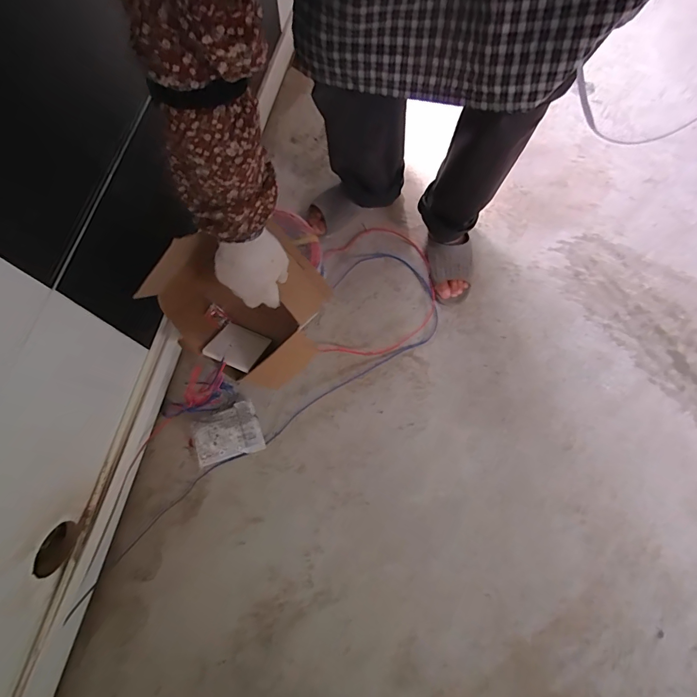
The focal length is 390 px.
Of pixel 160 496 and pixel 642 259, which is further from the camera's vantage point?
pixel 642 259

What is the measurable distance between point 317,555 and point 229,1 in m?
0.708

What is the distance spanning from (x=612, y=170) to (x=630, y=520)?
761mm

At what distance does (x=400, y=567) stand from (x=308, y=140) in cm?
92.3

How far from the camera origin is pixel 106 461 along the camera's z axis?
0.607 metres

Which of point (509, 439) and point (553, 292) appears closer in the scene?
point (509, 439)

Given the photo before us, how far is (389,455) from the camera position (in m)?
0.707

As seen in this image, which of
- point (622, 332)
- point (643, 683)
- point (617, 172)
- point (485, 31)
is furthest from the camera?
point (617, 172)

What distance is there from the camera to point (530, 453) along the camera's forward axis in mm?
711

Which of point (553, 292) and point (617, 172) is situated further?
point (617, 172)

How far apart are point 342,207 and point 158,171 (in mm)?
355

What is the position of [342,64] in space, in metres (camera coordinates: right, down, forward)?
(-0.007, -0.338, 0.462)

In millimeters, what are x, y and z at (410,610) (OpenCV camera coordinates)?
(102, 430, 637)

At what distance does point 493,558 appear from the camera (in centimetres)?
66.1

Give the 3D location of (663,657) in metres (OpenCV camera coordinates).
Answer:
(0.514, 0.505, 0.634)

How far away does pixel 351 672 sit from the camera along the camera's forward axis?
0.608 metres

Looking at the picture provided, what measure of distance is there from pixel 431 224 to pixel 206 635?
0.829 metres

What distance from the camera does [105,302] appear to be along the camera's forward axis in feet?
1.907

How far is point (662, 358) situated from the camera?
2.510ft

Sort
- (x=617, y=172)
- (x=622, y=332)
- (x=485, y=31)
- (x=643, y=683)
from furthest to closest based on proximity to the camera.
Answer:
(x=617, y=172), (x=622, y=332), (x=643, y=683), (x=485, y=31)

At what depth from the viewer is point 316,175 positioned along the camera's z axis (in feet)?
2.909

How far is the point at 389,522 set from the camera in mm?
677

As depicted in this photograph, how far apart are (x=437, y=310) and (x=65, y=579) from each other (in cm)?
75.4
